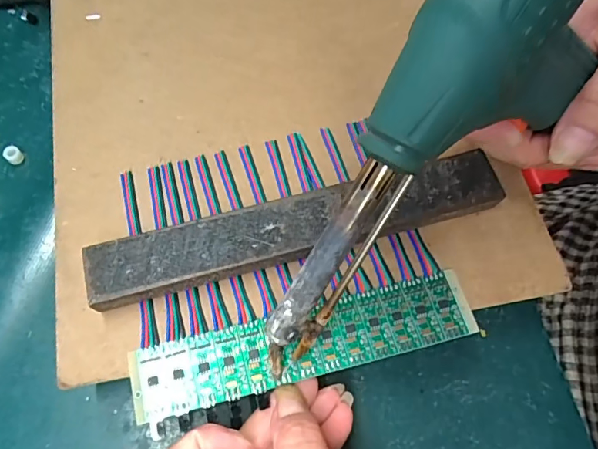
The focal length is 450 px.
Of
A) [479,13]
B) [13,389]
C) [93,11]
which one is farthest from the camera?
[93,11]

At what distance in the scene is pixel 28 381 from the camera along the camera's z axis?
228mm

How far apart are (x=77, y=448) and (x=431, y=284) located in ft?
0.652

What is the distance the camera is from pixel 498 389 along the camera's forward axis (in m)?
0.250

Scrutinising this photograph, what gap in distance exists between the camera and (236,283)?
0.222 meters

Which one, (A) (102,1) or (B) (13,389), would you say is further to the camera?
(A) (102,1)

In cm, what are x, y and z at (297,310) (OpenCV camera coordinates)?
(-0.1, 3.5, 18.2)

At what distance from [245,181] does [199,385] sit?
0.107 meters

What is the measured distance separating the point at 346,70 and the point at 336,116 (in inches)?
1.40

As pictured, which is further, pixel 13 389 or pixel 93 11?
pixel 93 11

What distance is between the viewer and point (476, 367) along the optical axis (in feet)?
0.830

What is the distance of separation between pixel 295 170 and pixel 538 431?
18.8cm

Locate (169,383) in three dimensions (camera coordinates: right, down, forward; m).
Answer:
(-0.060, 0.073, 0.202)

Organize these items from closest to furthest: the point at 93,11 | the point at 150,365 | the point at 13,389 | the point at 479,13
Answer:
1. the point at 479,13
2. the point at 150,365
3. the point at 13,389
4. the point at 93,11

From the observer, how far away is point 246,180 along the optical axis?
0.244 meters

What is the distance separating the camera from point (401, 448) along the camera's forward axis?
23.5 centimetres

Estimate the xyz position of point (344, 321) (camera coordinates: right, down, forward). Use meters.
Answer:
(0.022, 0.047, 0.220)

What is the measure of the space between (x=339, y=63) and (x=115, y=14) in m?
0.148

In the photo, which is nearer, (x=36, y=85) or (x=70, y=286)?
(x=70, y=286)

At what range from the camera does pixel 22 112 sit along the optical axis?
28.9 cm

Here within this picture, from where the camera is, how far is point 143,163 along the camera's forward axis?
24.3cm

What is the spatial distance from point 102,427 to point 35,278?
0.092m

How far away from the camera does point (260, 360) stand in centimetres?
21.0
